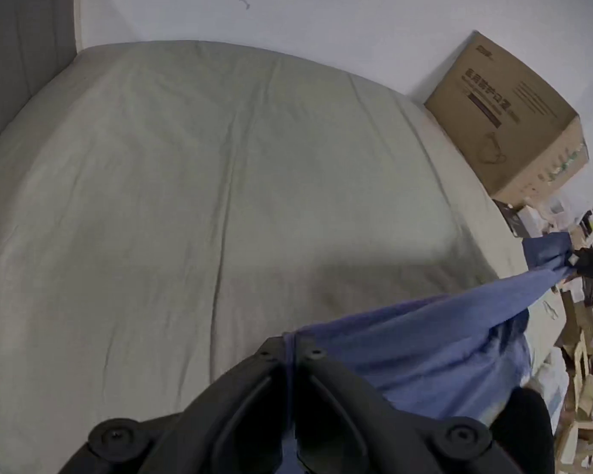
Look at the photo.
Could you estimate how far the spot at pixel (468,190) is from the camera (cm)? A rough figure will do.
64 cm
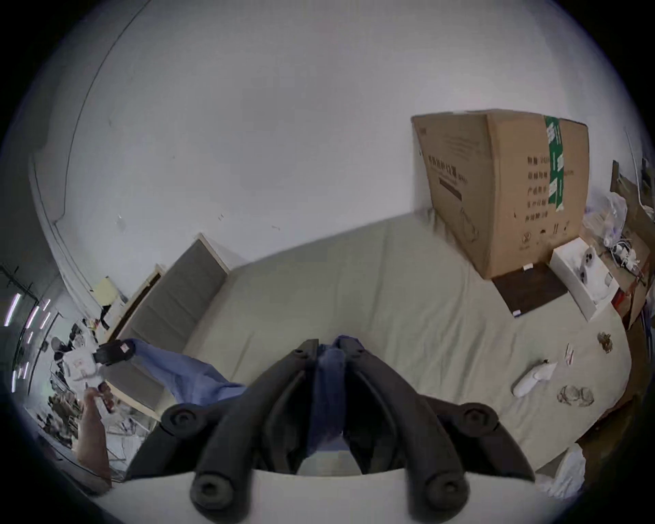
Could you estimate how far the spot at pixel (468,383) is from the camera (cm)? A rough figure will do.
32 cm
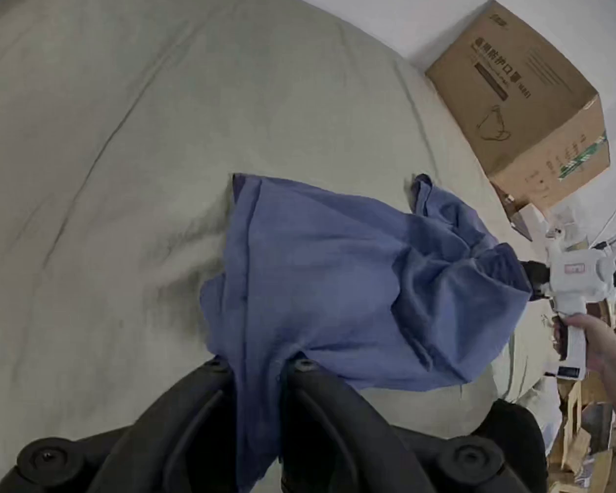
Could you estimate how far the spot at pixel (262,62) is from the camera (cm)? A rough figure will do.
37 cm
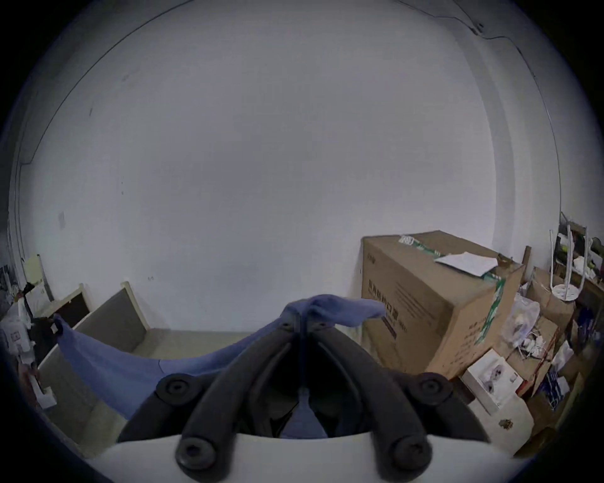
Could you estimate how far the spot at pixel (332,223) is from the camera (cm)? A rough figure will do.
84 cm
